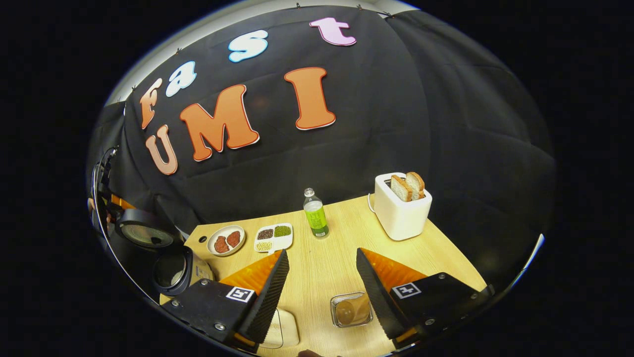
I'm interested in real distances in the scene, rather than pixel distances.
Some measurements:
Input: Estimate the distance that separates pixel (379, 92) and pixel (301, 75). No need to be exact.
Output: 34 cm
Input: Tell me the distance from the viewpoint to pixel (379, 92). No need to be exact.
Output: 55 cm
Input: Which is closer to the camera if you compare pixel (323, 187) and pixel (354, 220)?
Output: pixel (354, 220)
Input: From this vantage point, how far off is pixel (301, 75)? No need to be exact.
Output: 50 cm
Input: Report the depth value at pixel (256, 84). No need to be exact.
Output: 49 cm
